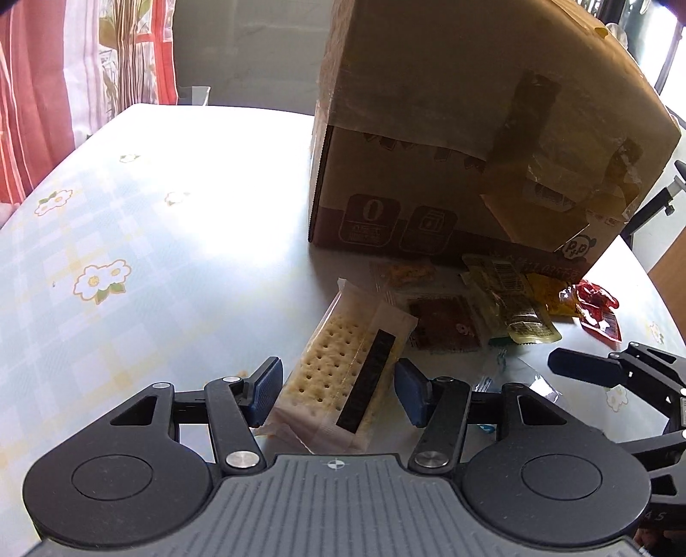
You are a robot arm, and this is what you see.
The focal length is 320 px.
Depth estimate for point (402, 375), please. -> 5 in.
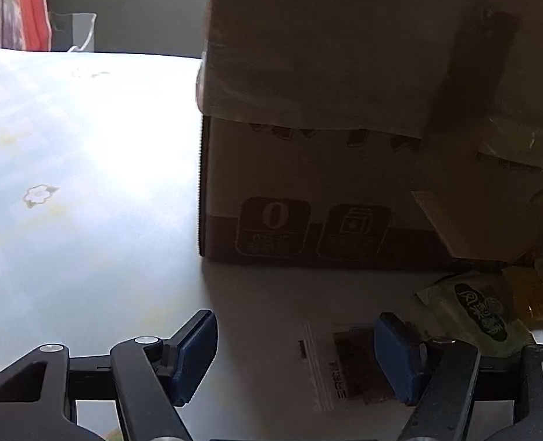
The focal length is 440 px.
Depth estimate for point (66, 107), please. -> 14 in.
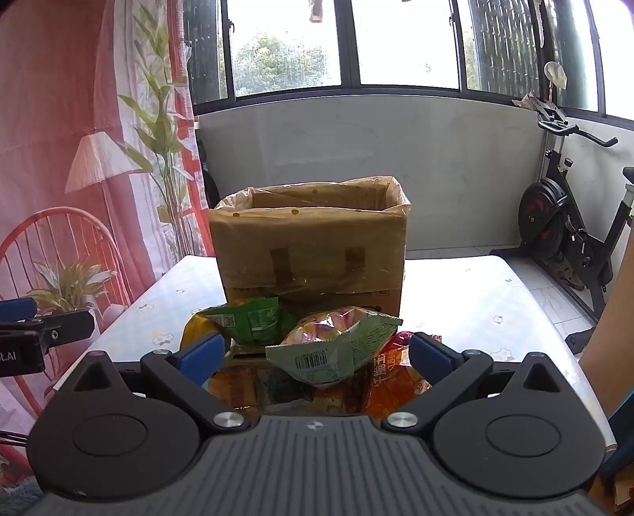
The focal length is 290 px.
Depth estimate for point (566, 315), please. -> 44 in.
